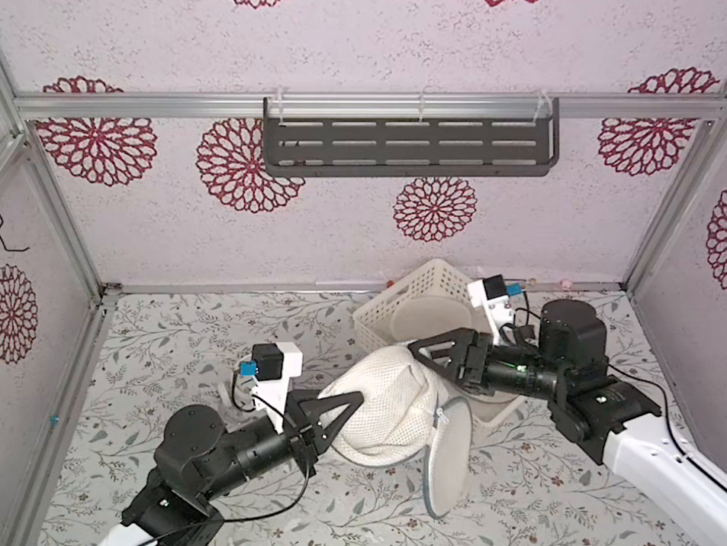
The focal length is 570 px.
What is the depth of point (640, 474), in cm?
54.1
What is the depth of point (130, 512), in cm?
56.3
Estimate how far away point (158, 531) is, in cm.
54.9
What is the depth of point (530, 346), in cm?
66.4
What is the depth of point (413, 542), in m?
0.886
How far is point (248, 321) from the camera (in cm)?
117.7
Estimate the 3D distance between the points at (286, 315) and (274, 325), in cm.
3.6
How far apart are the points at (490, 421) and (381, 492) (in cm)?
21.4
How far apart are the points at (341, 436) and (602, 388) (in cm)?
29.3
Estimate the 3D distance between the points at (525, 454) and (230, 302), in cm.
66.4
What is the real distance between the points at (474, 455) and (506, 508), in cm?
10.1
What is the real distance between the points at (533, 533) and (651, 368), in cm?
43.9
